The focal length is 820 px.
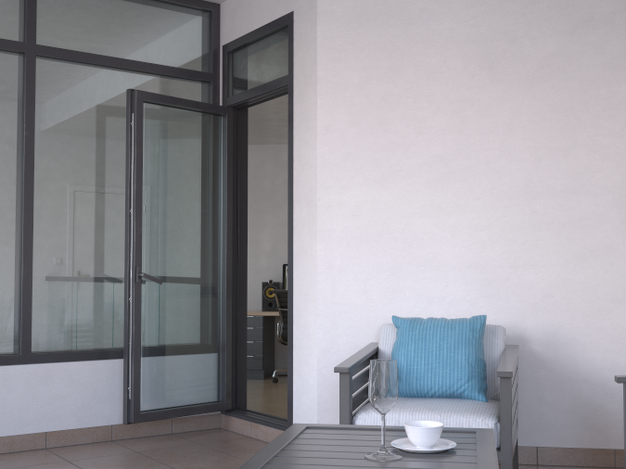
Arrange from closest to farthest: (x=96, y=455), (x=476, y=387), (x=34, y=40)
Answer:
(x=476, y=387) < (x=96, y=455) < (x=34, y=40)

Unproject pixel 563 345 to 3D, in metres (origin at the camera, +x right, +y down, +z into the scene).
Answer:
(1.34, 0.59, 4.35)

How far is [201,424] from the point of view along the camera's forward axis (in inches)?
215

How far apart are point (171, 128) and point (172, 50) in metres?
0.63

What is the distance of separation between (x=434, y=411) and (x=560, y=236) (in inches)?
51.7

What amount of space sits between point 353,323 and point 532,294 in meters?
0.99

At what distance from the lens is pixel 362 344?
4564 millimetres

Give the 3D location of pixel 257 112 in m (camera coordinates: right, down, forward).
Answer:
(-0.53, -1.17, 7.91)

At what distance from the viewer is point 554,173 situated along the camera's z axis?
4412mm

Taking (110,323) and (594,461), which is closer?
(594,461)

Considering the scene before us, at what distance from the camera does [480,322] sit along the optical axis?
13.4ft

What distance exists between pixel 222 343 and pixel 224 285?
39 cm

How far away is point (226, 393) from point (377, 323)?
1.36m

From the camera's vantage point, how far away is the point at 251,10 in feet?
17.6

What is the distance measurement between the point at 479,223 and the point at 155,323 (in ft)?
6.79

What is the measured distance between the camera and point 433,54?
458 cm

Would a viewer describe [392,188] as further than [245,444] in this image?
No

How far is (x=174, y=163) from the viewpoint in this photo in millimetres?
5245

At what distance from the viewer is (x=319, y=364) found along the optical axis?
15.1ft

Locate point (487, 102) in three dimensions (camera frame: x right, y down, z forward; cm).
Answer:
(96, -73, 451)

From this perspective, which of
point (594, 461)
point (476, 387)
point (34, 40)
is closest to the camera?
point (476, 387)

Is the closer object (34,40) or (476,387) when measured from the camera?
(476,387)

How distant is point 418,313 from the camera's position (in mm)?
4511
